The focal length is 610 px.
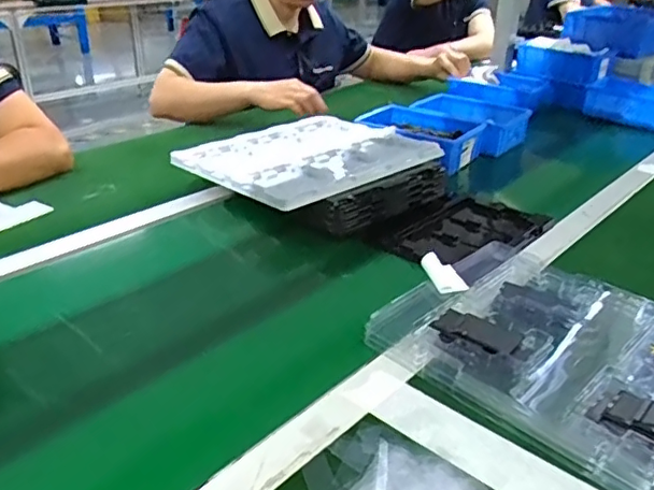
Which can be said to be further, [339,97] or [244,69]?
[339,97]

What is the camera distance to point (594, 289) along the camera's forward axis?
0.633 meters

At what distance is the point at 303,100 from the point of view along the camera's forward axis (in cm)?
111.7

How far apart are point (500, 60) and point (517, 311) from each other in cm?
90.9

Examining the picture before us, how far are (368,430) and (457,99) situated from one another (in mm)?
869

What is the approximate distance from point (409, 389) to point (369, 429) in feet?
0.199

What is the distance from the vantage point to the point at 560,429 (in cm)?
47.1

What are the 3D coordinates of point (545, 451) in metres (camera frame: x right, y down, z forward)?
(0.170, 0.161, 0.474)

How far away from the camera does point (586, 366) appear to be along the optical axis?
1.745 feet

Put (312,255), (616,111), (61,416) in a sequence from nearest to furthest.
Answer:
(61,416)
(312,255)
(616,111)

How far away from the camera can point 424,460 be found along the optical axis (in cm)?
46.5

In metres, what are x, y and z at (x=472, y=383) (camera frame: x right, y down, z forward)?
(0.124, 0.118, 0.520)

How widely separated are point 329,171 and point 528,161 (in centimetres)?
76.4

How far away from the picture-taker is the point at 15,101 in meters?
0.955

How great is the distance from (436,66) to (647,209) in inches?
23.40

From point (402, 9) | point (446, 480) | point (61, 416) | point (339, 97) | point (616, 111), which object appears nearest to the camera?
point (446, 480)

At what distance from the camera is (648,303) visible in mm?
601

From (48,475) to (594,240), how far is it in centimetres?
68.5

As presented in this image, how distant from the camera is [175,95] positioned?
1206mm

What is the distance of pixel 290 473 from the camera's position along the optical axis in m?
0.453

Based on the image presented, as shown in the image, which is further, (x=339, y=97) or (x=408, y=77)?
(x=339, y=97)

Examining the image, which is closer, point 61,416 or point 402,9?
point 61,416

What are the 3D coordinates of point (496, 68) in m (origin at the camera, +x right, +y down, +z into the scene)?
(0.363, -0.380, 1.308)
